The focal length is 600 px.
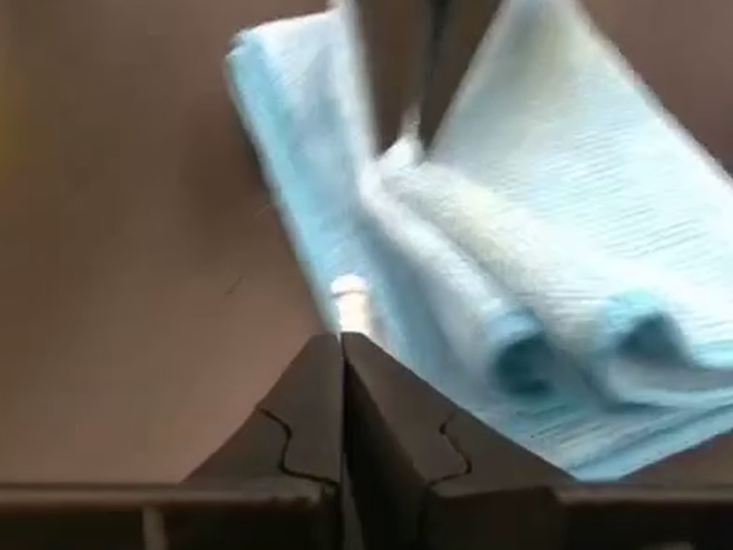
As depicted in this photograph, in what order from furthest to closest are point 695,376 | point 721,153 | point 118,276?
point 721,153
point 118,276
point 695,376

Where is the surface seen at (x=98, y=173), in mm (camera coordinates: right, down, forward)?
(-77, -29, 162)

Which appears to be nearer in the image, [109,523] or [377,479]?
[109,523]

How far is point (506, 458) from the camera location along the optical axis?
0.214 ft

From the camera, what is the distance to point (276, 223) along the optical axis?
15.9 cm

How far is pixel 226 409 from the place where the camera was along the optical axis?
0.444 ft

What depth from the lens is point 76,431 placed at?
0.424ft

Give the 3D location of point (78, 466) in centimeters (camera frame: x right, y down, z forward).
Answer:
(-6.4, 4.3, 12.6)

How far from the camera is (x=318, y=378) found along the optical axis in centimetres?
8.4

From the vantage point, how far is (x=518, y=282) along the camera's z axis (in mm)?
124

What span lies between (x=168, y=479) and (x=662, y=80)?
0.604ft

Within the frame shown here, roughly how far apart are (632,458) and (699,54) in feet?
0.474

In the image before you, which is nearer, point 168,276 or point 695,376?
point 695,376

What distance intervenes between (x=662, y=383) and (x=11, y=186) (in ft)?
0.549

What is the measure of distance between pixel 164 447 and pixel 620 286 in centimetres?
10.3

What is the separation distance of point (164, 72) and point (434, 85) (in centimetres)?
9.6

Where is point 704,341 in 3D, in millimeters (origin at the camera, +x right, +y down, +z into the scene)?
(64, 13, 123)

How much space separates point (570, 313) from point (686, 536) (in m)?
0.082

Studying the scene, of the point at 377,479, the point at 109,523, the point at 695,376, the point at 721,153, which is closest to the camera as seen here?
the point at 109,523

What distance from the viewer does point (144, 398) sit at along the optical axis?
0.134 meters

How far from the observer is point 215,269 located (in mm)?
151

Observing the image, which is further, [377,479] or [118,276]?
[118,276]

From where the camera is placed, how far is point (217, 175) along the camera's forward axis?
16.5 cm
